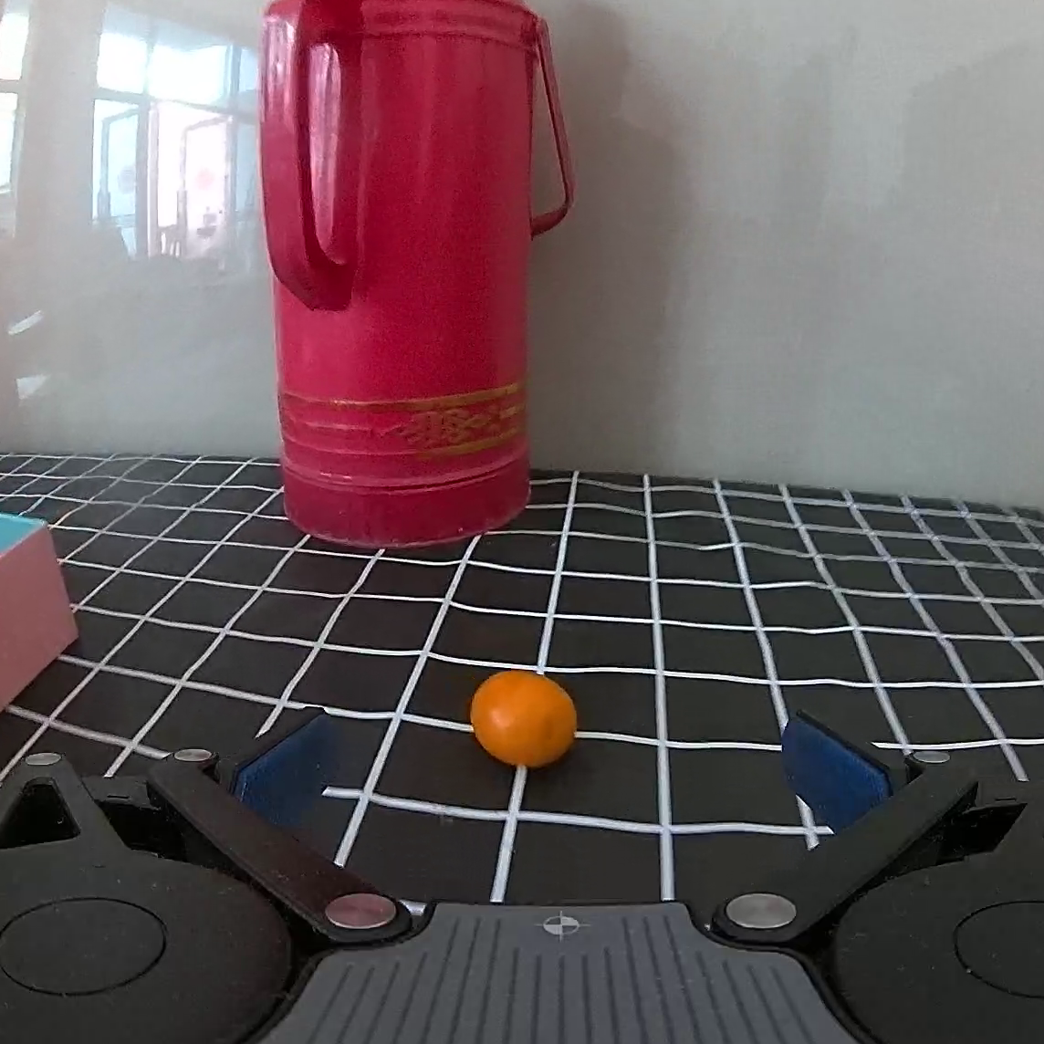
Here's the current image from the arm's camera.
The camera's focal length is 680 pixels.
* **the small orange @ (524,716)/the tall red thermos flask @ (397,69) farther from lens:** The tall red thermos flask.
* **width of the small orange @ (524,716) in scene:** 3.2 centimetres.
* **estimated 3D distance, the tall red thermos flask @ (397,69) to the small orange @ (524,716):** 26.9 centimetres.
